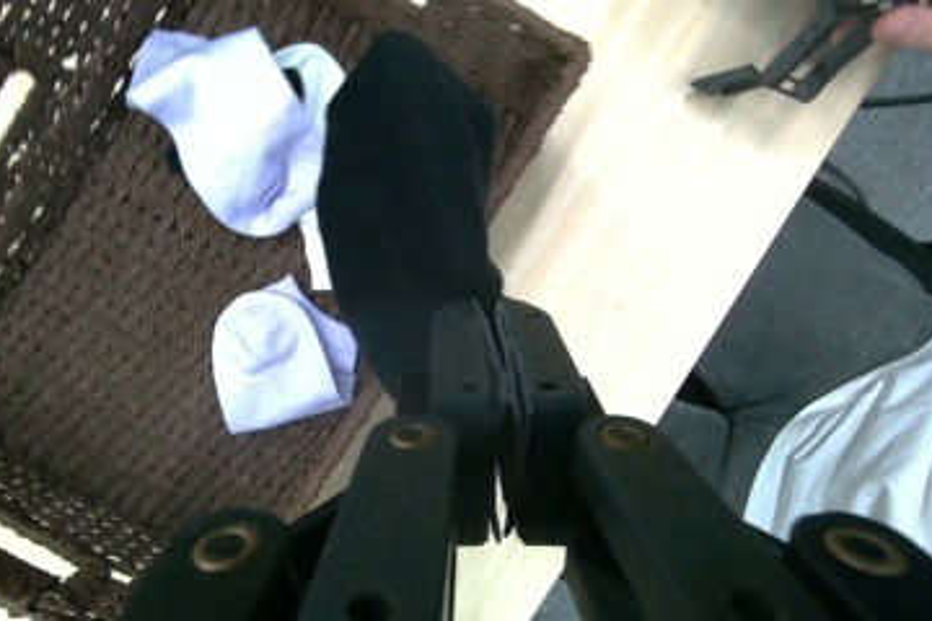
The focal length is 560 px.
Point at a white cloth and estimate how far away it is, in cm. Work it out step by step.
Pixel: (280, 348)
Edge pixels: (263, 290), (300, 417)
Apparent size = √((300 − 263)² + (417 − 290)²) = 132 px
Real size ≈ 8.7 cm
Distance = focal length × real size / apparent size = 560 × 8.7 / 132 = 36.9 cm
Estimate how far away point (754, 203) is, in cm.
39.7
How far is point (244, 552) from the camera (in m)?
0.055
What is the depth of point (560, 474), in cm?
8.1
